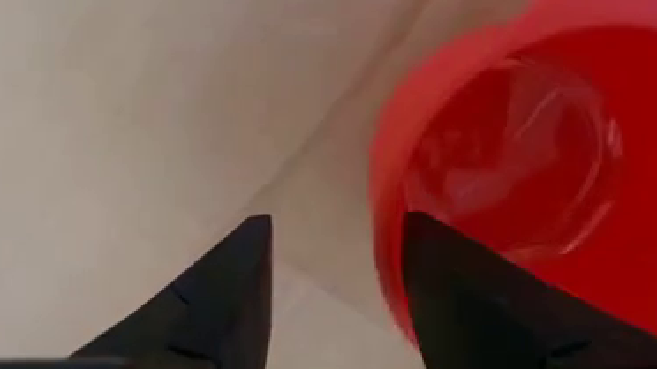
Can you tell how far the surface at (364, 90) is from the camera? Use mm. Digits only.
141
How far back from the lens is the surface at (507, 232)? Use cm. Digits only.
14.6
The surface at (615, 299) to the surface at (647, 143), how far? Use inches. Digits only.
1.4
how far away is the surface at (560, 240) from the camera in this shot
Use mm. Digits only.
144
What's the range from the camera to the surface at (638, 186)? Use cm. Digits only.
13.4
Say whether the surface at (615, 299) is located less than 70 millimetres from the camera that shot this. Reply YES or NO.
NO.
